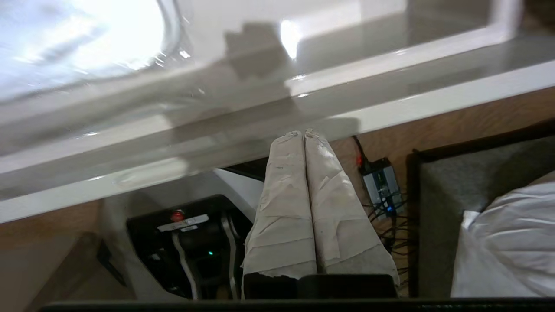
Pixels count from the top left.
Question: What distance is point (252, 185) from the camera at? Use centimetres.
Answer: That's 64.6 cm.

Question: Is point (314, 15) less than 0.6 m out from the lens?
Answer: Yes.

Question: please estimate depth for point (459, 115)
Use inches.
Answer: 33.5 in from the camera.

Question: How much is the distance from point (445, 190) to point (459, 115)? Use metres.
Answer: It's about 0.287 m.

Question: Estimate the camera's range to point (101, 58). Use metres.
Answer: Point (101, 58) sits about 0.301 m away.

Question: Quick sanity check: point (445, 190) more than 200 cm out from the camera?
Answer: No.

